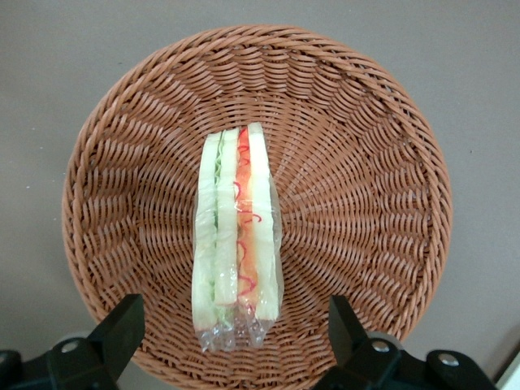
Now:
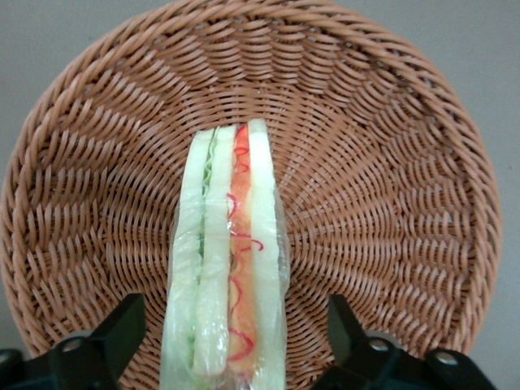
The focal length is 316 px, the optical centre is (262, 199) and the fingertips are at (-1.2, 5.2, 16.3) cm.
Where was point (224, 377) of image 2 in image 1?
[235, 309]
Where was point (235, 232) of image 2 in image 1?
[240, 209]
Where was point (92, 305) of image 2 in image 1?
[131, 276]
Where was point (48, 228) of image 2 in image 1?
[97, 216]
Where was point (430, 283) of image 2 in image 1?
[401, 249]
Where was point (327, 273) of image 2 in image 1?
[317, 244]
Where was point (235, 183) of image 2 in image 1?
[239, 173]
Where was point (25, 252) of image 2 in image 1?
[82, 234]
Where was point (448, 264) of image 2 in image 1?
[415, 232]
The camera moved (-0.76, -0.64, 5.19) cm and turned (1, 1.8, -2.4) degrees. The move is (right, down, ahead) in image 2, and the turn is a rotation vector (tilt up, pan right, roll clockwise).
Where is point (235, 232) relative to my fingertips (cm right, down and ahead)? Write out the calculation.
Match in image 1: (240, 209)
Lens distortion: small
Corrected for the turn = (240, 209) rotated by (-1, -1.8, 2.4) degrees = (229, 213)
Parallax in y = 213 - 232 = -19 px
Pixels from centre = 213 - 199 = 14 px
Depth = (focal length × move down - pixels from centre × move ahead) / parallax = (316 × (-0.64) - 14 × 5.19) / (-19) = (-202.24 - 72.66) / (-19) = -274.9 / (-19) = 14.5 cm
Right of the camera = (x - centre x) × depth / focal length = (235 - 262) × 14.5 / 316 = -1.2 cm
Down from the camera = (y - centre y) × depth / focal length = (232 - 199) × 14.5 / 316 = 1.5 cm
From the fingertips = (right, down, depth) - fingertips = (-1.2, 1.5, 14.5) - (-1.2, 5.2, 16.3) = (0.0, -3.7, -1.8) cm
Is that point where the fingertips would close? no
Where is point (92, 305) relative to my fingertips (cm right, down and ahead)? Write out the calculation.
Match in image 1: (131, 276)
Lens distortion: small
Corrected for the turn = (131, 276) rotated by (-1, -1.8, 2.4) degrees = (115, 277)
Parallax in y = 277 - 305 = -28 px
Pixels from centre = 277 - 199 = 78 px
Depth = (focal length × move down - pixels from centre × move ahead) / parallax = (316 × (-0.64) - 78 × 5.19) / (-28) = (-202.24 - 404.82) / (-28) = -607.06 / (-28) = 21.7 cm
Right of the camera = (x - centre x) × depth / focal length = (92 - 262) × 21.7 / 316 = -11.7 cm
Down from the camera = (y - centre y) × depth / focal length = (305 - 199) × 21.7 / 316 = 7.3 cm
From the fingertips = (right, down, depth) - fingertips = (-11.7, 7.3, 21.7) - (-1.2, 5.2, 16.3) = (-10.5, 2.1, 5.4) cm
Is that point where the fingertips would close? no
